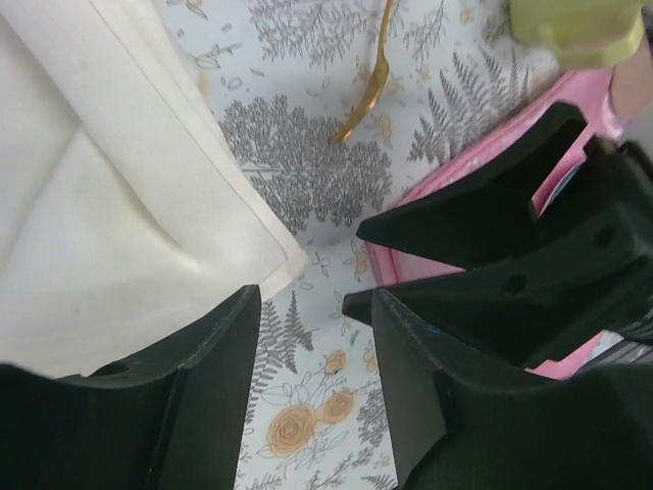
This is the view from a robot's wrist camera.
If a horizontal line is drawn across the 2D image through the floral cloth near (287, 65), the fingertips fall below it.
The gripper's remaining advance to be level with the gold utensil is 0.17 m.
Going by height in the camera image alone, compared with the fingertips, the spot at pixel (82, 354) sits lower.
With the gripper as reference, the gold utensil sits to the right.
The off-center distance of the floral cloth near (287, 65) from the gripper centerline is 0.02 m to the left.
